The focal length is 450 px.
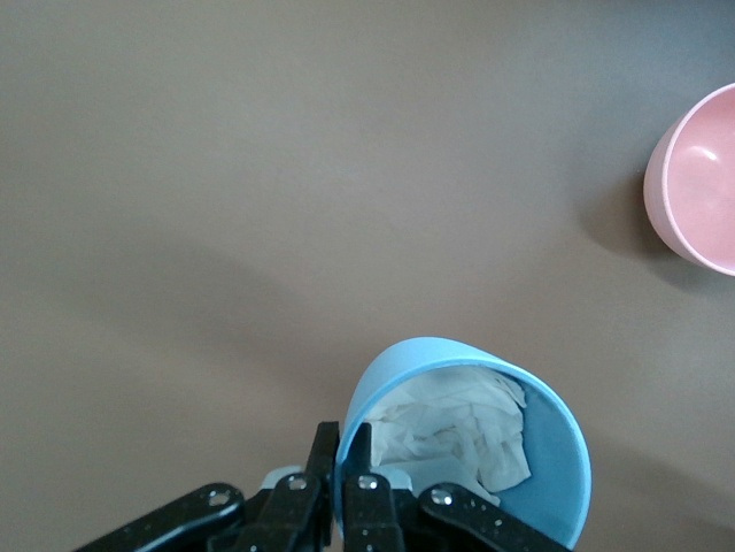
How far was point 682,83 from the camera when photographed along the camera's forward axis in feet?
1.133

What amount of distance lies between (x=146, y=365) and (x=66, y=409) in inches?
2.87

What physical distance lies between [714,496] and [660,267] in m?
0.198

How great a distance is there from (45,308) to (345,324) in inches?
9.13

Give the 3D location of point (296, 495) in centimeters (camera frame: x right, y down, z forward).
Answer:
(-1.9, 5.5, 11.3)

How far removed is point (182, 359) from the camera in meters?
0.347

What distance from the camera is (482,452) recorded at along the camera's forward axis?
17.3 centimetres

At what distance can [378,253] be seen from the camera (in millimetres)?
346

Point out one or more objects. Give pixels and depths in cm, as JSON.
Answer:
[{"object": "cup", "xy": [551, 460], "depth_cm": 15.8}]

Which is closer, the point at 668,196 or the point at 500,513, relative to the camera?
the point at 500,513

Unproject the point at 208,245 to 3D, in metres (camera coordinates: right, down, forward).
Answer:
(-0.125, -0.027, 0.342)

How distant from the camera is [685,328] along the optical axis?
35.8 centimetres

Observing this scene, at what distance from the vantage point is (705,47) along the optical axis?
1.129 ft

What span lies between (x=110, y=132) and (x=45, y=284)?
12.7cm

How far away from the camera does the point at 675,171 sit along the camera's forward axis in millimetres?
344

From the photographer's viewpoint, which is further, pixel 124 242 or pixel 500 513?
pixel 124 242

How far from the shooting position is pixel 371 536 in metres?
0.089
